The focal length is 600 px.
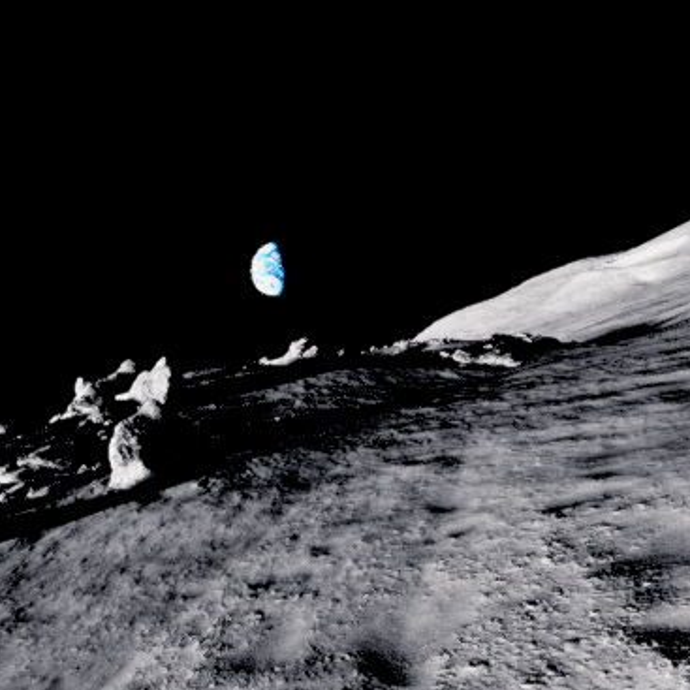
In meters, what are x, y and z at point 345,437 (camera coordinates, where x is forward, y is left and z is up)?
(18.73, -0.03, -3.04)

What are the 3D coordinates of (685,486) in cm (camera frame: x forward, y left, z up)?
(600, -357, -151)

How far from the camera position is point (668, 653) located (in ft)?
11.6

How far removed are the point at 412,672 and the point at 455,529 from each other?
3.23 metres

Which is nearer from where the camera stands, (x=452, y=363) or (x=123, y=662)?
(x=123, y=662)

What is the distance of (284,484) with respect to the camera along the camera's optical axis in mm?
14303

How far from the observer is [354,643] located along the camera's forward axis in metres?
5.45

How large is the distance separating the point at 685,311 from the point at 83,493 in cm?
7215

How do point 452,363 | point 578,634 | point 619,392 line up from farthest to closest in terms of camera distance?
point 452,363 → point 619,392 → point 578,634

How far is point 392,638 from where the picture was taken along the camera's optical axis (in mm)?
5323

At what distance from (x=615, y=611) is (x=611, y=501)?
2389 mm

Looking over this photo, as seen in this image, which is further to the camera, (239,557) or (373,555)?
(239,557)

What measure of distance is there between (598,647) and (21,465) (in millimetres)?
20580

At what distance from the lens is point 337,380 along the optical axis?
32297 millimetres

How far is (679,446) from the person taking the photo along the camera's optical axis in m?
7.73

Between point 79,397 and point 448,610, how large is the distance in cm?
3296

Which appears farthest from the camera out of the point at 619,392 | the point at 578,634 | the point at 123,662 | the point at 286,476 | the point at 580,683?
the point at 286,476

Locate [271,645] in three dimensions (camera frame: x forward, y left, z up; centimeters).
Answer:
(602, 76, -318)

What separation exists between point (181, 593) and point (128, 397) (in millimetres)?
23671

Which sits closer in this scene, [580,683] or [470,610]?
[580,683]

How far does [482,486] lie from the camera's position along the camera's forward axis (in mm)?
9282

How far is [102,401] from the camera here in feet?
114

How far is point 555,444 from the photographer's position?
10403 mm
